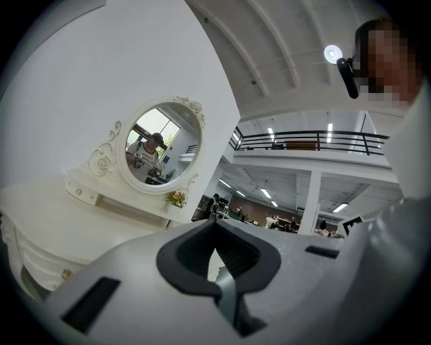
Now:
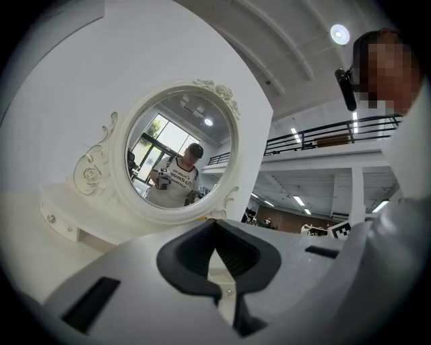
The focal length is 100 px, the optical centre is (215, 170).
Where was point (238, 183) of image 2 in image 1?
[198, 172]
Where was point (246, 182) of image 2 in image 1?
[205, 172]
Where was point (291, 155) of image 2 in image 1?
[260, 153]
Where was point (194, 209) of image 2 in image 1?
[168, 185]
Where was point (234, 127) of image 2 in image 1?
[200, 133]
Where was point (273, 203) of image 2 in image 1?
[245, 193]
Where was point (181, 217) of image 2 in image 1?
[159, 190]
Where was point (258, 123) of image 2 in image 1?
[222, 129]
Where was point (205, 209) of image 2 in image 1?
[175, 186]
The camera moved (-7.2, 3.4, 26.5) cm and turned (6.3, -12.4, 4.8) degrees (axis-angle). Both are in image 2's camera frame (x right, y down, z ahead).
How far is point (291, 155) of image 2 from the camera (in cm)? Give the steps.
Match in image 1: (260, 153)
Lens distortion: too large to triangulate
Depth by eye ≈ 225.0 cm
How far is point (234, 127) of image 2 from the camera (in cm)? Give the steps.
Match in image 1: (200, 133)
Lens distortion: small
Without the rotation = (200, 133) rotated by (-6.3, 12.4, -4.8) degrees = (219, 146)
Disparity in y = 146 − 127 = 19 px
Pixels from centre = 146 − 170 = -24 px
Depth = (focal length × move down − pixels from centre × move ahead) ÷ disparity = (100 × 3.4 − (-24) × 26.5) ÷ 19 = (340 − (-636)) ÷ 19 = 976 ÷ 19 = 51.4 cm
